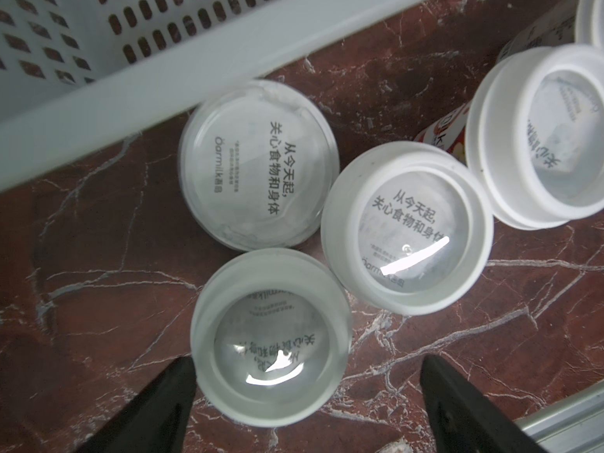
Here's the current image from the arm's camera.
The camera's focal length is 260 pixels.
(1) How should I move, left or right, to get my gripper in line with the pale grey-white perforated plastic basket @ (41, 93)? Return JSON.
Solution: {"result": "left"}
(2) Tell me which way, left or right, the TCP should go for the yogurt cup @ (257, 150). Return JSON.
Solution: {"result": "left"}
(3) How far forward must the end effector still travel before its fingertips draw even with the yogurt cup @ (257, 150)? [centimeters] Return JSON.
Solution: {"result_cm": 5.6}
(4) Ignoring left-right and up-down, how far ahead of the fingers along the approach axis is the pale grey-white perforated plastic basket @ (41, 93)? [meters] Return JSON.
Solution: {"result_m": 0.060}
